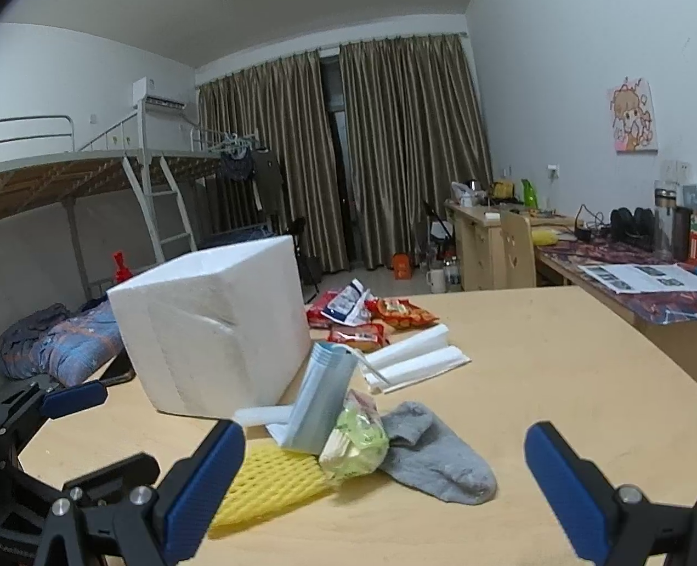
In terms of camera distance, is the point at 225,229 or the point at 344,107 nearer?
the point at 344,107

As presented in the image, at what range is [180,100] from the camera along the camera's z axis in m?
3.33

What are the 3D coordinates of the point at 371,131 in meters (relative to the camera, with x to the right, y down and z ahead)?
(0.214, -1.667, 3.416)

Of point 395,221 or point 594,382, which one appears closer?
point 594,382

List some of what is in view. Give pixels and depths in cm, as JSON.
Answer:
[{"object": "grey sock", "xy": [442, 461], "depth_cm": 20.9}, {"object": "crinkly green wrapper", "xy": [352, 443], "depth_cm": 22.1}, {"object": "pale wooden table", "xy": [576, 390], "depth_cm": 27.1}, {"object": "blue face mask", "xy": [322, 396], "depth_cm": 23.9}]

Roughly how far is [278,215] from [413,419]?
3746 mm

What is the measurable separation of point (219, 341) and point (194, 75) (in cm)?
476.3

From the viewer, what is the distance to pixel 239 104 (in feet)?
11.71

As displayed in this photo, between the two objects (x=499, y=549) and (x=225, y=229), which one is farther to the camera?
(x=225, y=229)

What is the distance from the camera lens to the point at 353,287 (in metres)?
0.57

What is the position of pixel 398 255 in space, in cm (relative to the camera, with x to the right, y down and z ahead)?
(50.6, -27.8, 338.0)

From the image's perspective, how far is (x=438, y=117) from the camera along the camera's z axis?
325.3 centimetres

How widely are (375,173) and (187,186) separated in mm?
2213

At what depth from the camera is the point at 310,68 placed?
3336mm

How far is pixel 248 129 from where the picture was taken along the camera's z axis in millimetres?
3631

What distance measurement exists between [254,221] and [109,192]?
184.5 cm

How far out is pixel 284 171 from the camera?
3.71 m

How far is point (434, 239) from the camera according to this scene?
3046 millimetres
